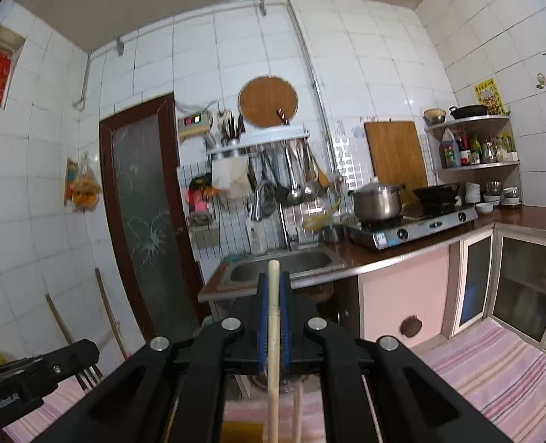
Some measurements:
- Say whether point 363,329 sits closer to the lens than point 208,74 does. True or false?
- true
- Can you tell me whether point 128,321 or point 434,284 is closer to the camera? Tell me briefly.
- Should be point 434,284.
- Along the viewing direction, how far away is point 117,64? Roughly is fine. Tell me briefly.
- Close to 4 feet.
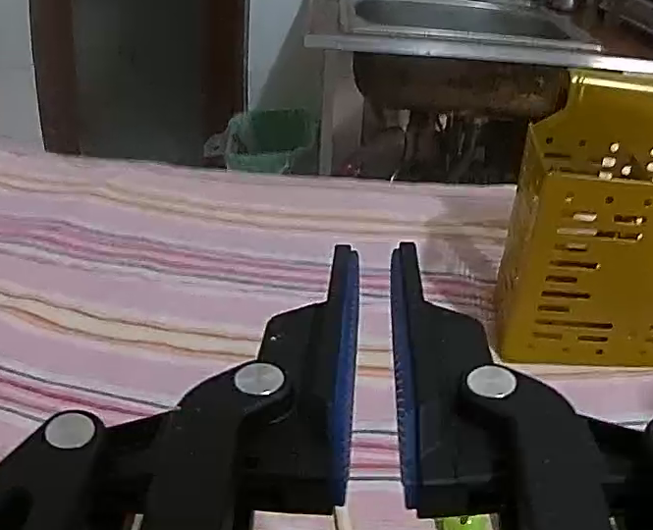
- Say whether point 127,151 sits closer to the lens than point 301,506 does. True or false?
- false
- Can you tell me whether point 372,235 or point 0,344 is closer to the camera? Tell me briefly.
- Should be point 0,344.
- Along the viewing direction, how far away is point 509,337? Roughly is fine. Tell me briefly.
- Close to 1 foot.
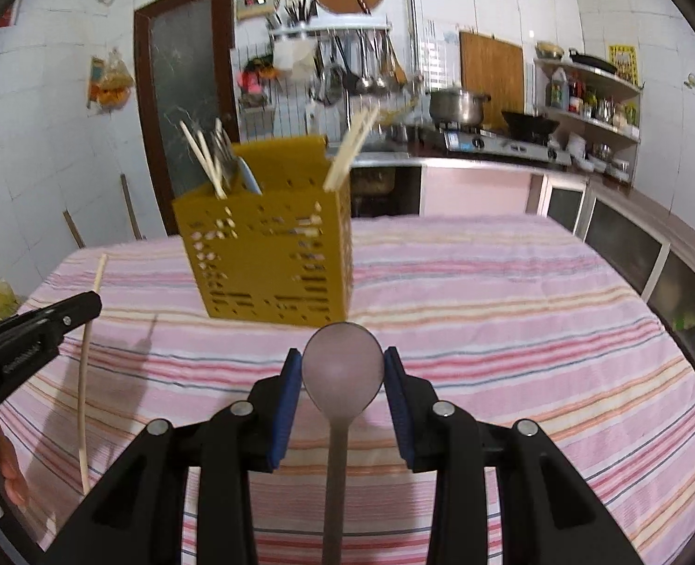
- Say whether point 398,200 sits closer to the lens than point 456,462 does. True or false?
- false
- Can you tell me whether point 201,465 or point 519,393 is closer to the camera? Tell me briefly.
- Should be point 201,465.
- Along the viewing direction, how far away is point 534,85? Roughly is fine. Tell me briefly.
- Close to 4 feet.
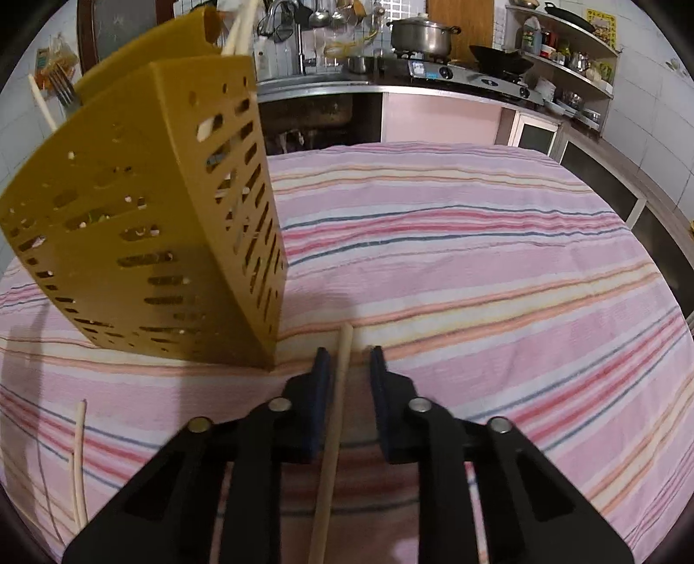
- Say whether point 460,263 sits closer to the lens than point 154,270 does. True or false?
- false
- Can you tell me whether point 563,269 or point 454,130 is closer to the camera? Tell me briefly.
- Should be point 563,269.
